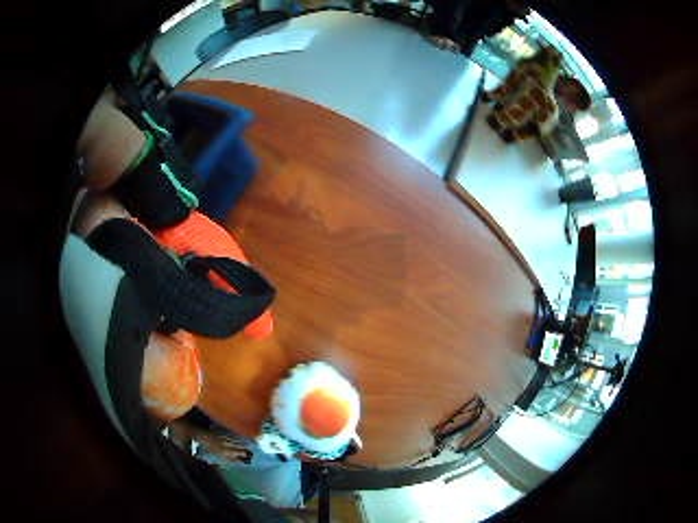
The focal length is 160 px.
Determine whether the spot at 350,356 is positioned at a distance of less than 400 millimetres from the camera. Answer yes or no.
yes
How far does the spot at 321,120 sit from the spot at 443,138? No need to be exact.
From the spot at 443,138 to the spot at 321,120 it is 207 millimetres.
What's the straight distance from the spot at 236,173 over to the spot at 223,349? No need to be exact.
Measured in 3D, the distance from the spot at 236,173 to the spot at 223,349 is 230 millimetres.
Guess how far the spot at 321,120 is from the lens. No need to be exact.
The spot at 321,120 appears at a camera distance of 193 millimetres.
How much distance lies between the spot at 299,229 and the spot at 350,356, point to point? No need to be exact.
The spot at 299,229 and the spot at 350,356 sit about 171 millimetres from each other.
Depth of the spot at 299,229 from the viewer? No need to be exact.
The distance from the camera to the spot at 299,229 comes out to 185 millimetres.
